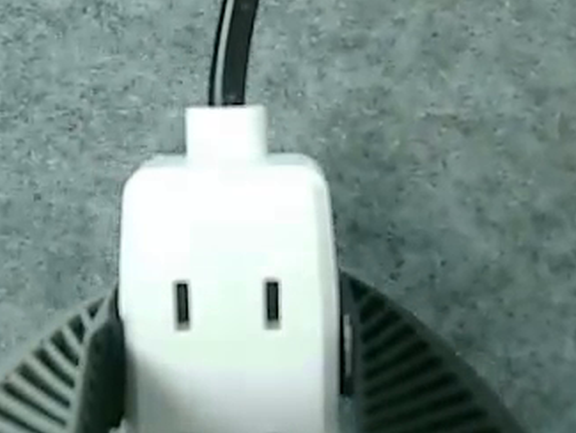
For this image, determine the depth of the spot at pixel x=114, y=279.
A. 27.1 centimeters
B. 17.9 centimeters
B.
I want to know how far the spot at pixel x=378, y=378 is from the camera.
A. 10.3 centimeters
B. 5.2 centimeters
A.
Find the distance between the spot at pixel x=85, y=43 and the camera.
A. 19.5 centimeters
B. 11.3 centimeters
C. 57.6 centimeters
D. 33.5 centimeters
A.
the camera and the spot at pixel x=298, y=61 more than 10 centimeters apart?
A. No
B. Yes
B.
